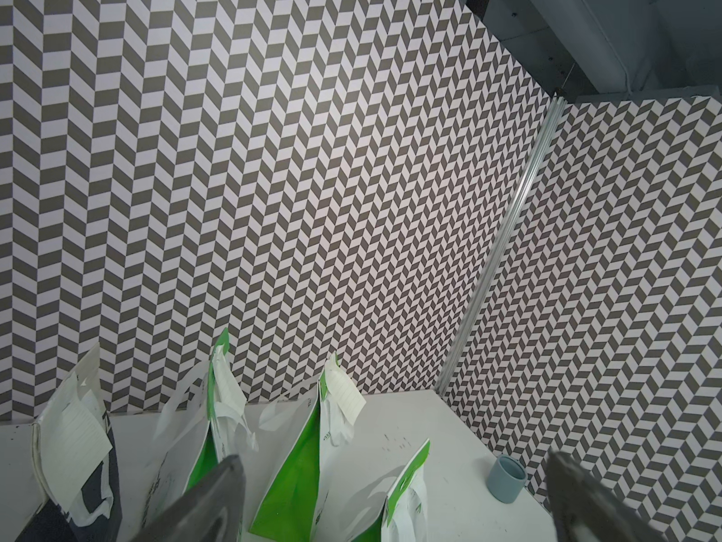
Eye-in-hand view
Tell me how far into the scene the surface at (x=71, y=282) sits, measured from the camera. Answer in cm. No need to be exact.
53 cm

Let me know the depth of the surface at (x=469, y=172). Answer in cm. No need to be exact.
82 cm

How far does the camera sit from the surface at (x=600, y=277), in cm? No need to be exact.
71 cm

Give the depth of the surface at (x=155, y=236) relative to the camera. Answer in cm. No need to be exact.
56 cm

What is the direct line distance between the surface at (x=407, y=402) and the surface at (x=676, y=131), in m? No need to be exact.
0.91 m

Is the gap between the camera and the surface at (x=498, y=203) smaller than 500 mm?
no

